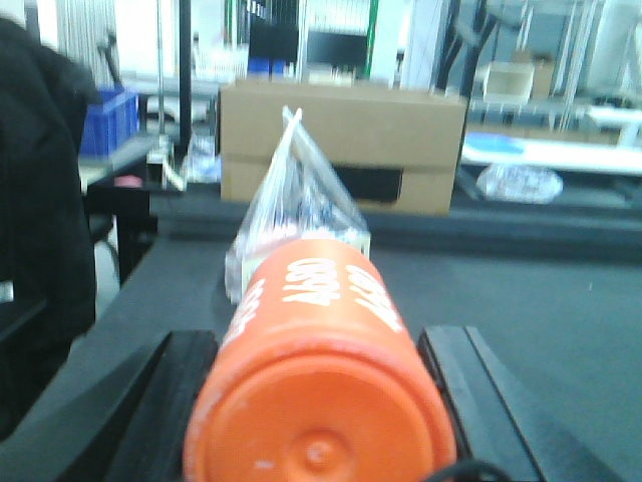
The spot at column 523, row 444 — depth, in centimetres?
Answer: 7.5 centimetres
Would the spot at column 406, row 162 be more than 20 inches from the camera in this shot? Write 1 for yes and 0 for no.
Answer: 1
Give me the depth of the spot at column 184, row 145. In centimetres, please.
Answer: 174.7 centimetres
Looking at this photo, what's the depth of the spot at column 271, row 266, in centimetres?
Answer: 13.8 centimetres
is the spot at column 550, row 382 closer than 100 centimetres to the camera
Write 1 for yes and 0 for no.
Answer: 1
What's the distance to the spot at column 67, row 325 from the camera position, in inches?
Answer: 40.1 inches
